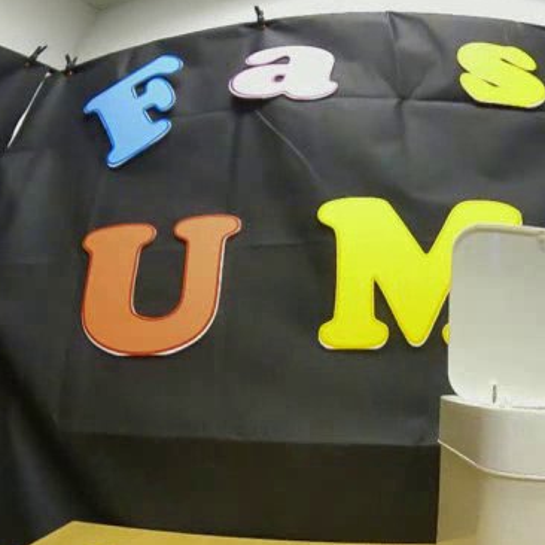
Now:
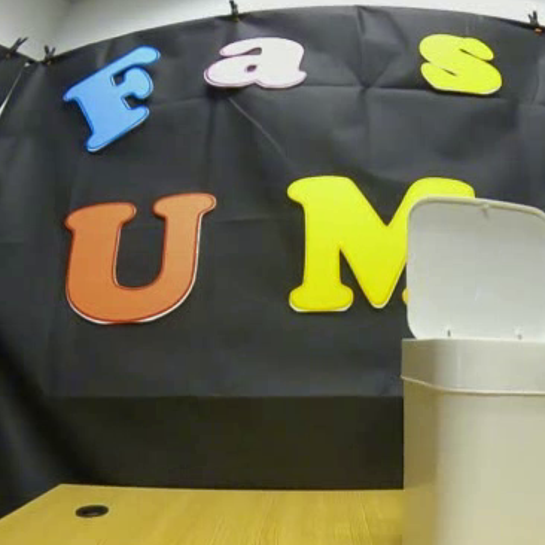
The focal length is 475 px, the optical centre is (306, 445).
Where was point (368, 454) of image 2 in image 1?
[399, 508]
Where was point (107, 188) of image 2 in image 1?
[127, 207]
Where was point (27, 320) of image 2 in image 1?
[42, 348]
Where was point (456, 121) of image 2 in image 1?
[499, 137]
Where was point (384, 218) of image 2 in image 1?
[424, 244]
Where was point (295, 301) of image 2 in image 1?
[325, 337]
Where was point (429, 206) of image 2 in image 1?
[480, 235]
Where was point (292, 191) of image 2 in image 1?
[323, 213]
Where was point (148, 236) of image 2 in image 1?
[169, 260]
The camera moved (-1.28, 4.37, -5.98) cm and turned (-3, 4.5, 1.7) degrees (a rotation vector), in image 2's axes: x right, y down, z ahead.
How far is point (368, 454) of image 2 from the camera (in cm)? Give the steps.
In image 1: (399, 508)
Lens distortion: too large to triangulate
Depth by eye ~ 74.6 cm
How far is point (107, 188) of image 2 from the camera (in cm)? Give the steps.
In image 1: (127, 207)
Lens distortion: too large to triangulate
Depth by eye ~ 71.1 cm
